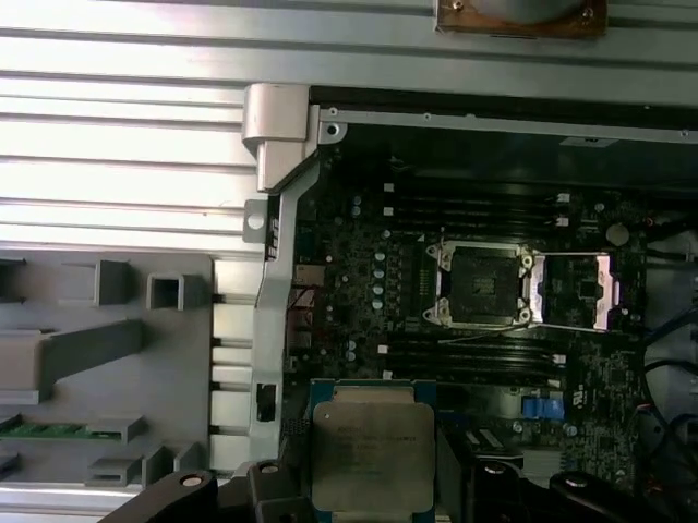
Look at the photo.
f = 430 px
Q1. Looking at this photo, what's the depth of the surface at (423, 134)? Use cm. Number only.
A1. 24.5

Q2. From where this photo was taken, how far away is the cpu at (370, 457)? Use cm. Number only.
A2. 15.0

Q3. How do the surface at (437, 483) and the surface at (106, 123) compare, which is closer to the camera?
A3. surface at (437, 483)

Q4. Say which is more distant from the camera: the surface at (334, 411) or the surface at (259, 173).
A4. surface at (259, 173)

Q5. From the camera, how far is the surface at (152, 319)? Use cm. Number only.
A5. 38.8

